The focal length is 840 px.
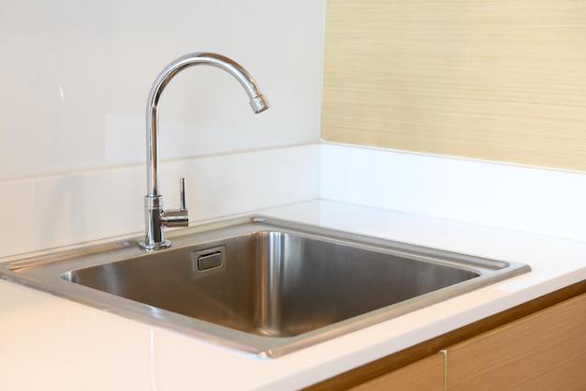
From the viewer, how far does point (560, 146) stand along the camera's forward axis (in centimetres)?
163

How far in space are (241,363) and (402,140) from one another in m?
0.99

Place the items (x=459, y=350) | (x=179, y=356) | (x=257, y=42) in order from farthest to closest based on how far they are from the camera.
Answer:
(x=257, y=42) → (x=459, y=350) → (x=179, y=356)

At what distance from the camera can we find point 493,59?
170 cm

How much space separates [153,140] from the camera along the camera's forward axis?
1480 mm

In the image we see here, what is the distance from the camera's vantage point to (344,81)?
197 cm

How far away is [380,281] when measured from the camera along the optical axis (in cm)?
156

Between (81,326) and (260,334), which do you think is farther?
(260,334)

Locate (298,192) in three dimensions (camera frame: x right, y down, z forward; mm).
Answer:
(12, -7, 1967)

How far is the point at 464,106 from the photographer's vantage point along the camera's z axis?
1.76m

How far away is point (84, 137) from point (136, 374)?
0.68 meters

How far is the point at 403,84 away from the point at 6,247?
0.91 metres

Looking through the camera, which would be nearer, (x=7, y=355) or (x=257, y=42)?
(x=7, y=355)

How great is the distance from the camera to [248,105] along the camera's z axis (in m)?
1.83

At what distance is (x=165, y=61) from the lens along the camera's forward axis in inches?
64.5

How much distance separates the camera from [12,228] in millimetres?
1419

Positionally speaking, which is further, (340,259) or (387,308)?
(340,259)

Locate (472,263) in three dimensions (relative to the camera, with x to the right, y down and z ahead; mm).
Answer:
(312, 117, 1463)

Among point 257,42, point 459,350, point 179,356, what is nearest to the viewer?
point 179,356

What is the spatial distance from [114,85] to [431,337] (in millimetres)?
768

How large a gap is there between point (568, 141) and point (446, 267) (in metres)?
0.38

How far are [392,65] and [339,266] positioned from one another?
52cm

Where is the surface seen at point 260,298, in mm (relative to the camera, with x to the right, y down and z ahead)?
(-64, 205, 1675)
